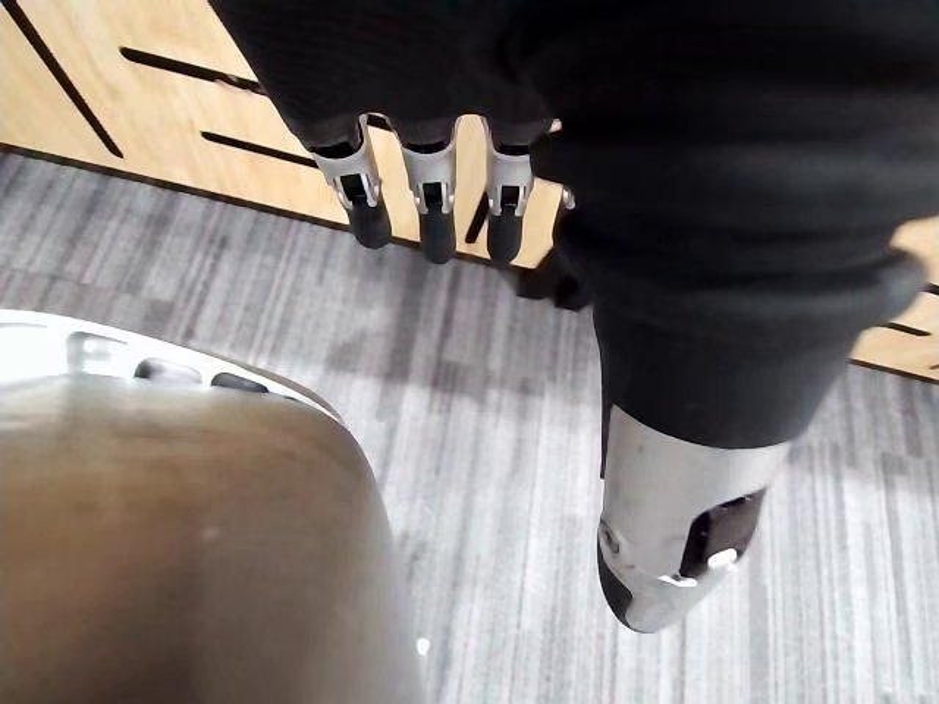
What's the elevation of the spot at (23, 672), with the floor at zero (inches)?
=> 21.5 inches
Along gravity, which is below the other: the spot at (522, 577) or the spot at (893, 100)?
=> the spot at (522, 577)
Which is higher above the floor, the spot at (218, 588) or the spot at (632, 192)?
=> the spot at (632, 192)
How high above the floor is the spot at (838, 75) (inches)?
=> 24.9 inches
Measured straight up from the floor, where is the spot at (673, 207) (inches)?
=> 24.2 inches
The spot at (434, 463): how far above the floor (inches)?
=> 0.0 inches
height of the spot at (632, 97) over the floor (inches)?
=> 24.5 inches
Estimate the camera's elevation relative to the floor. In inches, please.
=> 25.8 inches
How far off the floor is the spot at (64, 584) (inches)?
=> 20.9 inches
